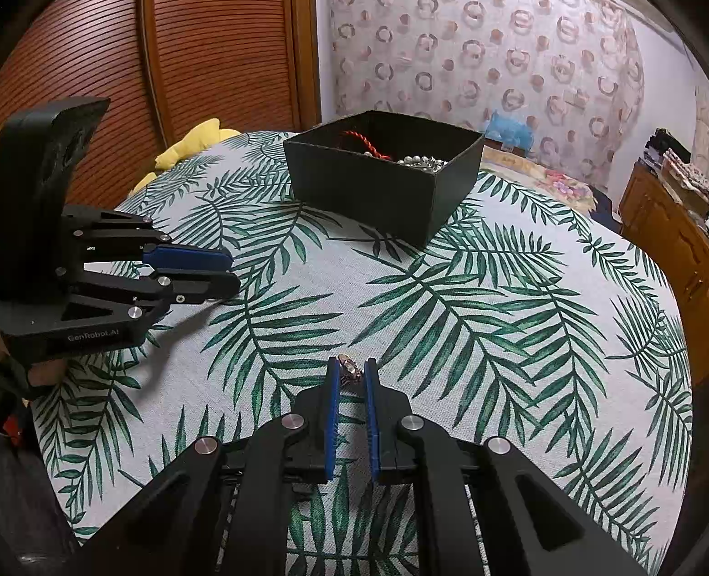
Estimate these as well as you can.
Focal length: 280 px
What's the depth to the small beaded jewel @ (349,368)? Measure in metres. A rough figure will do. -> roughly 0.13 metres
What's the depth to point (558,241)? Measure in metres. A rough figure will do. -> roughly 0.20 metres
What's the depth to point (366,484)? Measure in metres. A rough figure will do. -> roughly 0.10 metres
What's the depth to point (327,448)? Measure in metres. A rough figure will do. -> roughly 0.07 metres
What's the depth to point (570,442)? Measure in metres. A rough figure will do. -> roughly 0.09 metres
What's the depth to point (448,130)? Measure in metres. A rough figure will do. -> roughly 0.23 metres
